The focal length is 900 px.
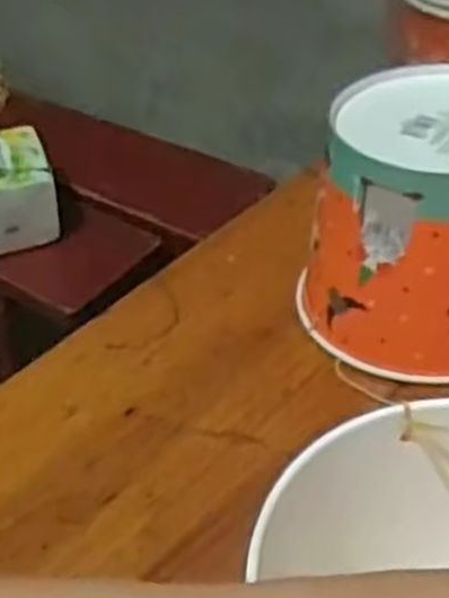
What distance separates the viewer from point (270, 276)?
0.626 meters

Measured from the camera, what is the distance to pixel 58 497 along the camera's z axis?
0.492m

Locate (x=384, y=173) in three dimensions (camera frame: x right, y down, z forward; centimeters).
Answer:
(8.6, -6.8, 49.4)

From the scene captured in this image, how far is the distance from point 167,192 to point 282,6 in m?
0.287

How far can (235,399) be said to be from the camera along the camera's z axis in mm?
544

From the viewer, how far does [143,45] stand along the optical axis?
1.355 m

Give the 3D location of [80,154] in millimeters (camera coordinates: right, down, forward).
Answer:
(-201, -201, 1247)

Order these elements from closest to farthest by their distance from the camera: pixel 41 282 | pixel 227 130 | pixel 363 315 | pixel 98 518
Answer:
1. pixel 98 518
2. pixel 363 315
3. pixel 41 282
4. pixel 227 130

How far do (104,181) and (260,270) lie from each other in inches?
25.53

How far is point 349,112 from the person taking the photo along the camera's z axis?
542 mm

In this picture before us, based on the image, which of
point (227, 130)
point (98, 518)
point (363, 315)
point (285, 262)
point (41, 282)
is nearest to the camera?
point (98, 518)

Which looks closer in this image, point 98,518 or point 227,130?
point 98,518

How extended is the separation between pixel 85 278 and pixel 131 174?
9.97 inches

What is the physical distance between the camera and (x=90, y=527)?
0.476 metres

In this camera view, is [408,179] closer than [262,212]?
Yes

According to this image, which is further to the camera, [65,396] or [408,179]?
[65,396]

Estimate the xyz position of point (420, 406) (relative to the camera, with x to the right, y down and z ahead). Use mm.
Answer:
(75, 42, 351)

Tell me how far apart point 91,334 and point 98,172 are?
2.220 feet

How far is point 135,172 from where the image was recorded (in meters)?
1.237

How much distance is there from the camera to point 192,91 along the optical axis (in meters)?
1.342

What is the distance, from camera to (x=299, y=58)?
120.5 centimetres

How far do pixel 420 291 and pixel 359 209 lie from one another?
58 millimetres

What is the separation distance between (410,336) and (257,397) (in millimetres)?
97
